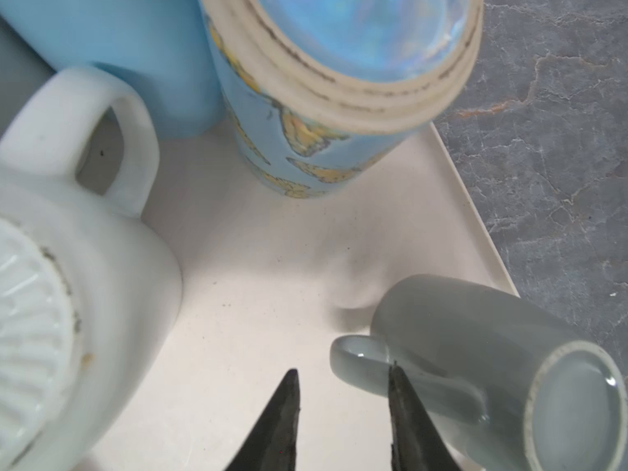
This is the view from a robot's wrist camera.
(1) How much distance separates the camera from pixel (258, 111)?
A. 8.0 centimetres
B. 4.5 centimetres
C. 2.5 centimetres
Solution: A. 8.0 centimetres
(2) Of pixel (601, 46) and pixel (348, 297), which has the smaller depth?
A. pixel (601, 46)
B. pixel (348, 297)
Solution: B. pixel (348, 297)
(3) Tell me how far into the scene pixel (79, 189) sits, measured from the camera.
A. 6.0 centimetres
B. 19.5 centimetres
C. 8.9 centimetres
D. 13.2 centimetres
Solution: C. 8.9 centimetres
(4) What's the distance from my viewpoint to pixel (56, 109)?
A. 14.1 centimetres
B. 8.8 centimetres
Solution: B. 8.8 centimetres
